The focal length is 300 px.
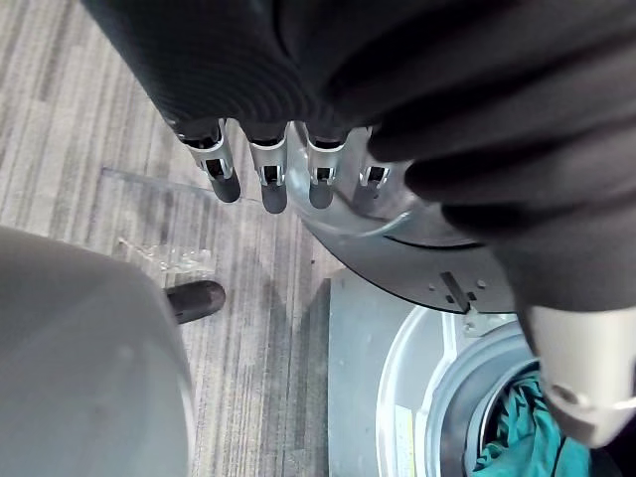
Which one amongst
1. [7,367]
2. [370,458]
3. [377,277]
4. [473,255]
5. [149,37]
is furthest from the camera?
[370,458]

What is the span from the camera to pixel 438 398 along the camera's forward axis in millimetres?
379

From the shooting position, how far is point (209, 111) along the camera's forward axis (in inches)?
3.50

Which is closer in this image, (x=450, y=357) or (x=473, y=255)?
(x=473, y=255)

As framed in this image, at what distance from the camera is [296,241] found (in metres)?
0.67

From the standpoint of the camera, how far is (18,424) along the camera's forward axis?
148 mm

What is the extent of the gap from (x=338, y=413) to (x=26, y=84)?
32.73 inches

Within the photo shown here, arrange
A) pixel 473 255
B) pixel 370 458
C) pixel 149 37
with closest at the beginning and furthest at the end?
1. pixel 149 37
2. pixel 473 255
3. pixel 370 458

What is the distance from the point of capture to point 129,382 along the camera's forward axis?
0.670 ft

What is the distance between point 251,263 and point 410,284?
0.40 meters

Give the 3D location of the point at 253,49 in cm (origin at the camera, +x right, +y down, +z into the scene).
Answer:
(-1.5, -4.2, 6.3)

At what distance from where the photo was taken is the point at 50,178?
51.6 cm

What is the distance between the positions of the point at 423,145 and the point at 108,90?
0.73 metres

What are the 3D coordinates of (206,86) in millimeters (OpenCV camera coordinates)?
(-31, -41, 77)

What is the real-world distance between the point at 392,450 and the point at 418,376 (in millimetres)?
126

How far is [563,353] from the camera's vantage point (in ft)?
0.33

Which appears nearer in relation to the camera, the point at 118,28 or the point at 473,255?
the point at 118,28

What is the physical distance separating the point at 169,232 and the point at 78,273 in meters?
0.40

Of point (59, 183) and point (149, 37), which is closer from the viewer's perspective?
point (149, 37)

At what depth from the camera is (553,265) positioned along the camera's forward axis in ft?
0.23

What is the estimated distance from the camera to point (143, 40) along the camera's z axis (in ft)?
0.21

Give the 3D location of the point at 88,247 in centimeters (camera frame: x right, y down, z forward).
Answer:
(-40.8, 0.0, 52.0)

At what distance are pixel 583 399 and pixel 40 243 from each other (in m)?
0.30
